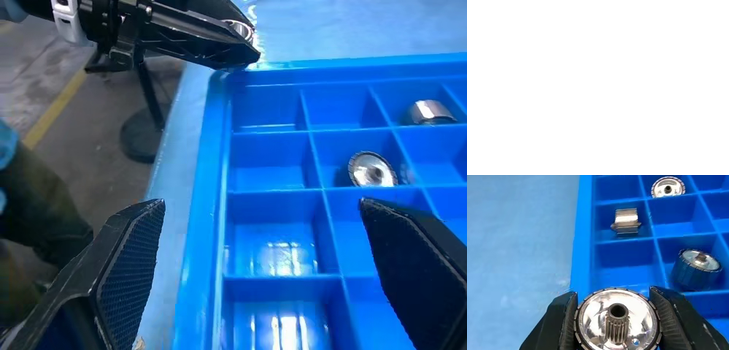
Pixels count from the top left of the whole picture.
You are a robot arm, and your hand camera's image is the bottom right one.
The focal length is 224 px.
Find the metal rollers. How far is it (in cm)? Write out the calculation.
Location: (617, 333)
Edges: (575, 335), (661, 335)
Span in the image = 661 - 575 = 86 px
Physical span ≈ 3.3 cm
Distance from the camera = focal length × physical span / span in the image = 224 × 3.3 / 86 = 8.6 cm
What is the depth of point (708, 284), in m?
0.177
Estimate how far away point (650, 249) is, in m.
0.202
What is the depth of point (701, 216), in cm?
21.5
